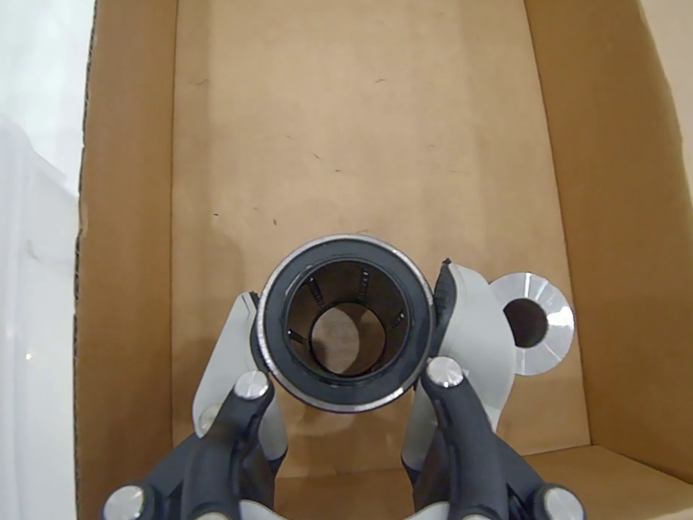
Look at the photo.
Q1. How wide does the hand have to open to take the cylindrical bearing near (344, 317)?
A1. 51 mm

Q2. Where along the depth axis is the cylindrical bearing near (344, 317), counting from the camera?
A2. 176 mm

